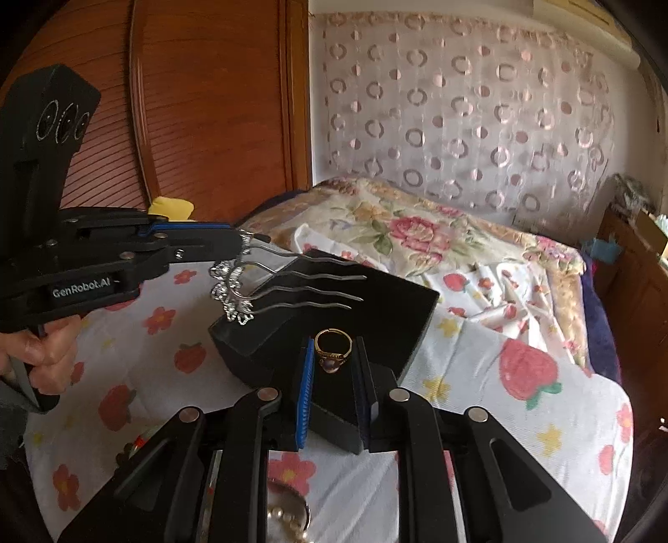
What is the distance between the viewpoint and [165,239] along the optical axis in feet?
0.330

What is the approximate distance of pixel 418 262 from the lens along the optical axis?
78.9 centimetres

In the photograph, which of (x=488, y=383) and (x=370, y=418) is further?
(x=488, y=383)

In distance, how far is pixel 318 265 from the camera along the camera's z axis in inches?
9.50

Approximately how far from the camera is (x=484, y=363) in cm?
19.8

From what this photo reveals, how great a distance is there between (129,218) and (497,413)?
30.3 centimetres

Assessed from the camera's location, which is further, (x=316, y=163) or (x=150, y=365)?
(x=316, y=163)

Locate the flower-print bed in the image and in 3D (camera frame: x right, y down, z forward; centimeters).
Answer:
(521,417), at (15.8, 11.4, 15.0)

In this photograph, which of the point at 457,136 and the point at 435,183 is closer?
the point at 457,136

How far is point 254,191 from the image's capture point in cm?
107.0

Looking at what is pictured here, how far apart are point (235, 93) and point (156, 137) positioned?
0.374 m

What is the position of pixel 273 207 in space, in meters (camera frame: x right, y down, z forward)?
(-0.253, -0.314, 1.040)

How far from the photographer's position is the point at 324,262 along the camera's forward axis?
237 millimetres

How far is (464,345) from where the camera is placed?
0.712ft

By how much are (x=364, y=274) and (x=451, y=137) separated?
1.794m

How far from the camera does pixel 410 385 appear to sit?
0.190 m

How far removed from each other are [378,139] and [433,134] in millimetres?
440

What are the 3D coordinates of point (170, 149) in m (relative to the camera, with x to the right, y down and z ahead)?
(-0.539, -0.437, 0.646)
